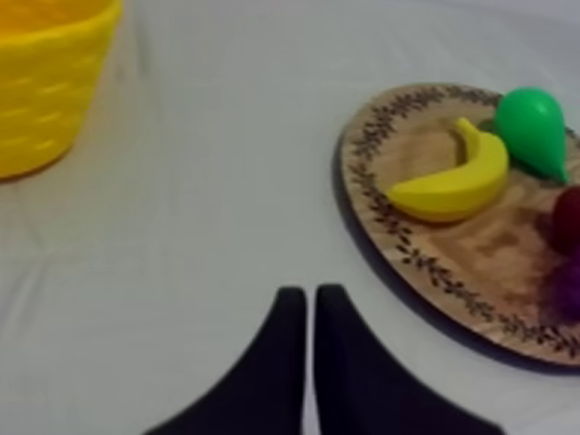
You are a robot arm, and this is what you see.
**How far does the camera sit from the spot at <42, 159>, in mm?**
~374 mm

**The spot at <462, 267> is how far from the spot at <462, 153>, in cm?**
~13.6 cm

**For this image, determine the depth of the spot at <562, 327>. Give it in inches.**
~14.3 in

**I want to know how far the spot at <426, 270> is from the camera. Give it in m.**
~0.383 m

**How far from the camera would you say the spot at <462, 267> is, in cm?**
~39.9 cm

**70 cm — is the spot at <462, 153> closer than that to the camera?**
yes

